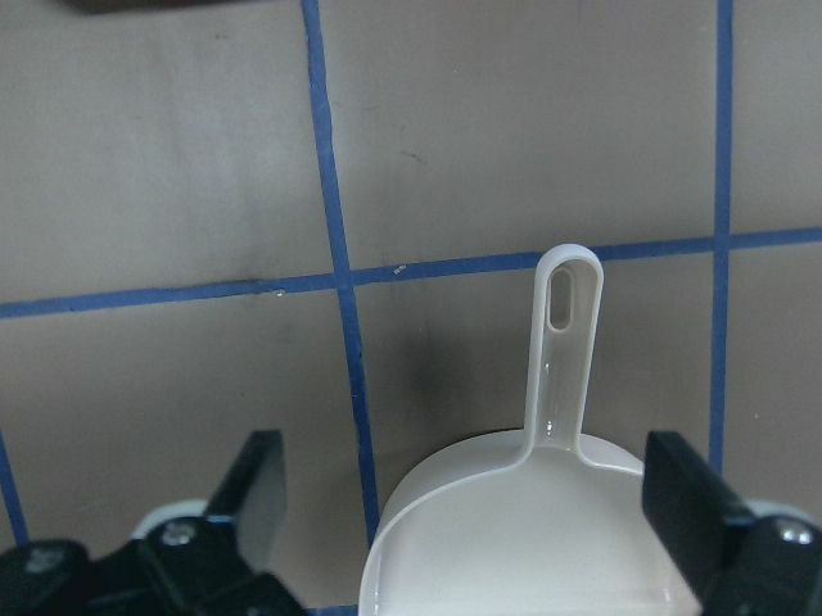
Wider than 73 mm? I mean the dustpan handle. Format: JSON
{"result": false}
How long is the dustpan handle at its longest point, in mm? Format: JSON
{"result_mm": 130}
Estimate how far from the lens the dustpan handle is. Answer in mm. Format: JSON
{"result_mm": 369}
